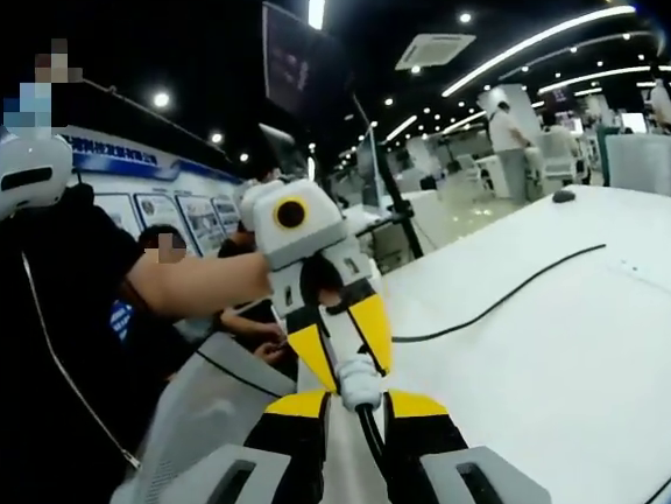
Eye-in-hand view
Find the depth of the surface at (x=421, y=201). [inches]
79.3 inches

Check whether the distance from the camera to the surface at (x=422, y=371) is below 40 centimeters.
yep

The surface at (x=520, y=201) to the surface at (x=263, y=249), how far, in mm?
4182 millimeters

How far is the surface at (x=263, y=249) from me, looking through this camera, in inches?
8.2 inches

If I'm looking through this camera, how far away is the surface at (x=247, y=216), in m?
0.222 meters

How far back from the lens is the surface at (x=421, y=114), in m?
4.702 meters

